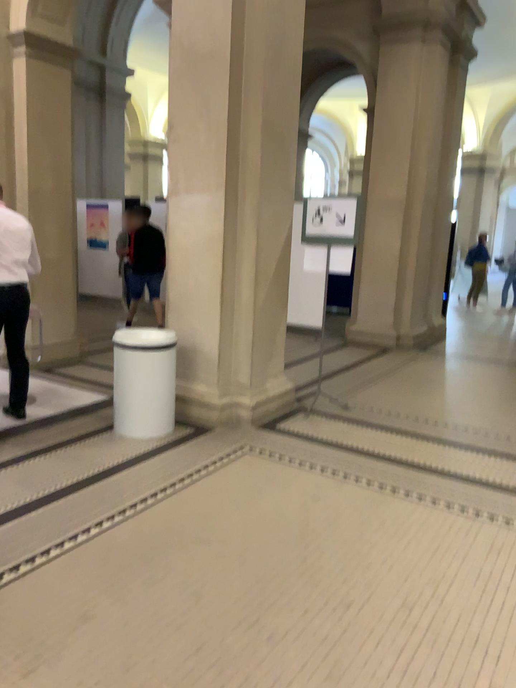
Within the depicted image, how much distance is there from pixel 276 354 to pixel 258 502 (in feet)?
5.91

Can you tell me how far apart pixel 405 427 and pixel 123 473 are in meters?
2.30

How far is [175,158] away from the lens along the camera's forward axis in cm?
443

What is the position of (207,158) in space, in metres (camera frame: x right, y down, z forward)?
(-0.39, -1.36, 4.25)

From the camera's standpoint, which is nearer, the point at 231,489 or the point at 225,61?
the point at 231,489

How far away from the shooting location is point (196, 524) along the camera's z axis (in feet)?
9.69

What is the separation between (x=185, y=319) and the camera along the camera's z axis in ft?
14.9

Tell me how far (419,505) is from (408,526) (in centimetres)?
29

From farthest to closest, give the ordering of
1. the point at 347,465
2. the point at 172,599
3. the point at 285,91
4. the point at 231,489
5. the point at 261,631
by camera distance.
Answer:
the point at 285,91
the point at 347,465
the point at 231,489
the point at 172,599
the point at 261,631

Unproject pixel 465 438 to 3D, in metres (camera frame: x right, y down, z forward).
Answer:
(1.59, 0.74, 4.45)

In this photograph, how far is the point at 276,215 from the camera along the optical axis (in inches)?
176

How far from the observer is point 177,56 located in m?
4.23

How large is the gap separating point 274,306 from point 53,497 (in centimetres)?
225

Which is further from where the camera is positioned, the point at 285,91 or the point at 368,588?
the point at 285,91

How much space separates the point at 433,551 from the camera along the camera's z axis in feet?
9.22

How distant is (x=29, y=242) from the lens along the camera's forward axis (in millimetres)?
4043

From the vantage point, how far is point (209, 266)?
4398 millimetres

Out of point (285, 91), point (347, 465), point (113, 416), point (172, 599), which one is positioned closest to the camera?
point (172, 599)

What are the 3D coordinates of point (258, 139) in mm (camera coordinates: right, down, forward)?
(-8, -1496, 4254)

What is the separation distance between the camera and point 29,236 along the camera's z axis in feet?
13.3

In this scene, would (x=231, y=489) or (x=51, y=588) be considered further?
(x=231, y=489)

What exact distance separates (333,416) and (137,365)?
174cm

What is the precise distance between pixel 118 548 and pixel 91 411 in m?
2.13
